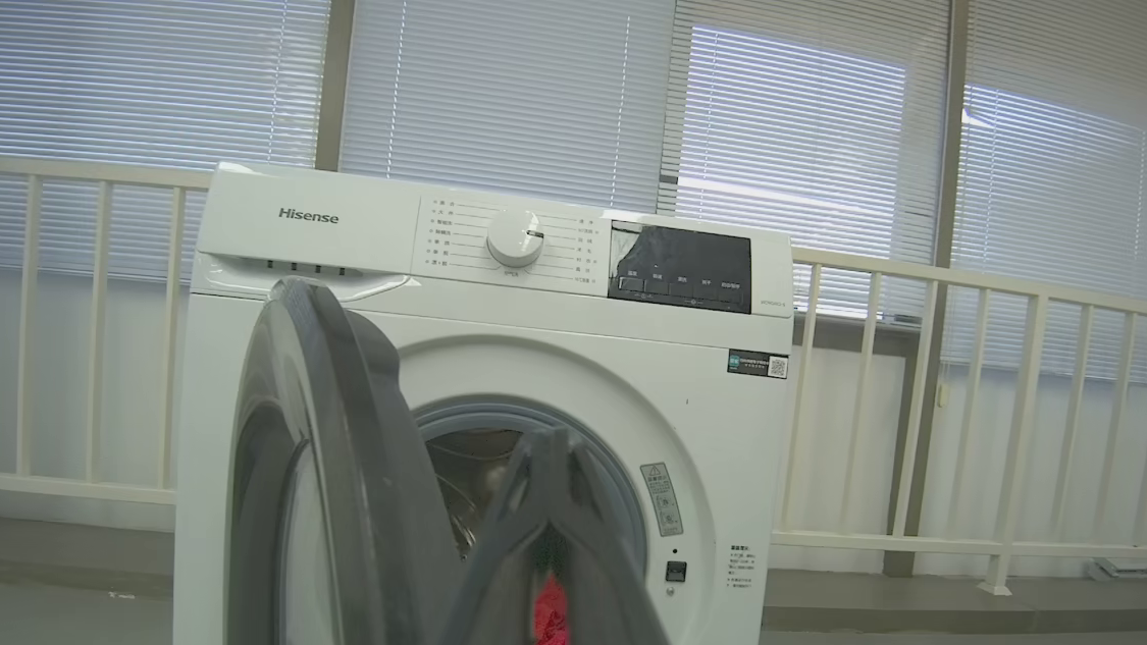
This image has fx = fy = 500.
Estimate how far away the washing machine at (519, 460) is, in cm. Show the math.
True span ≈ 55.9 cm
Edge pixels: (179, 447), (780, 470)
Span in the image = sqrt((780 - 179)^2 + (470 - 447)^2) = 601 px
Depth = focal length * true span / span in the image = 500 * 55.9 / 601 = 46.5 cm
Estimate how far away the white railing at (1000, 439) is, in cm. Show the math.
True span ≈ 74.9 cm
Edge pixels: (984, 556), (1022, 280)
Span in the image = sqrt((1022 - 984)^2 + (556 - 280)^2) = 279 px
Depth = focal length * true span / span in the image = 500 * 74.9 / 279 = 134.2 cm
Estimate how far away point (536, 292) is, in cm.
47.8
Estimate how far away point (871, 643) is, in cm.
114.0
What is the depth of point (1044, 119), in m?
1.415
